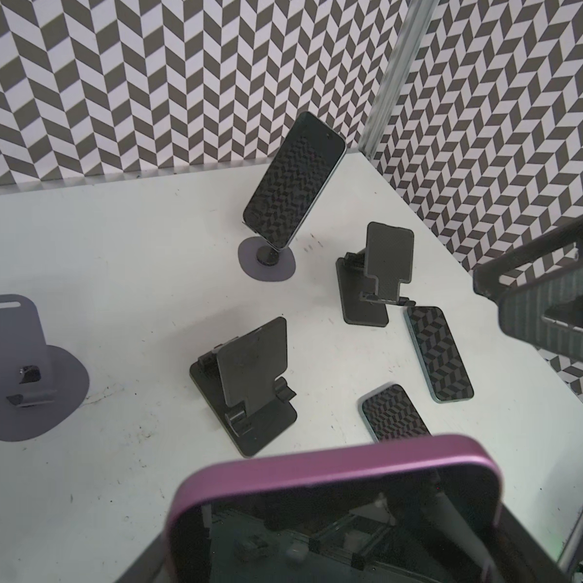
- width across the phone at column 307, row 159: 7.2 centimetres
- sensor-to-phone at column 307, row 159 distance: 39.5 centimetres
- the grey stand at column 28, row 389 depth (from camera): 26.2 centimetres
